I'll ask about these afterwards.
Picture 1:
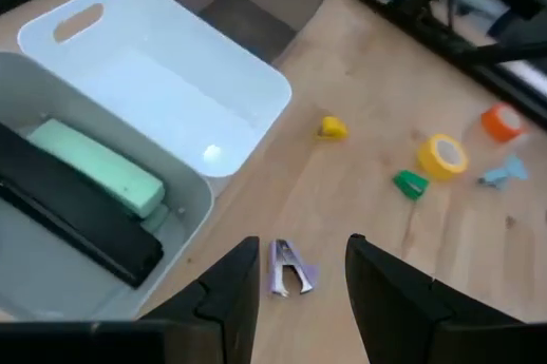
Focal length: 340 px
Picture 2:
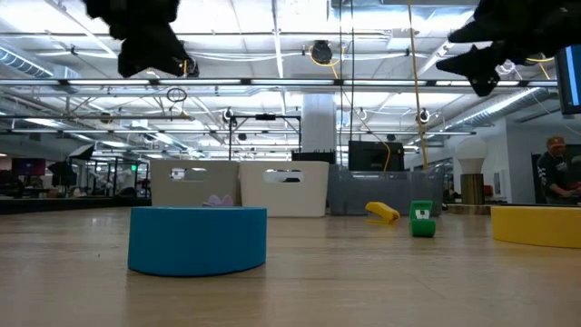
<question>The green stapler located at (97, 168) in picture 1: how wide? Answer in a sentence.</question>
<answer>A grasp on the green stapler located at (97, 168) in picture 1 requires a jaw opening of about 2.7 cm.</answer>
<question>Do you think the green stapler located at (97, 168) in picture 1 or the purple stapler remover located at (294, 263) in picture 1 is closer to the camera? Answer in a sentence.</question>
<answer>The green stapler located at (97, 168) in picture 1 and the purple stapler remover located at (294, 263) in picture 1 differ in depth, and the closer of them is the green stapler.</answer>
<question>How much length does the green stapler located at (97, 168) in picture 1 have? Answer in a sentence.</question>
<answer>The estimate for the length of the green stapler located at (97, 168) in picture 1 is 11.3 cm.</answer>
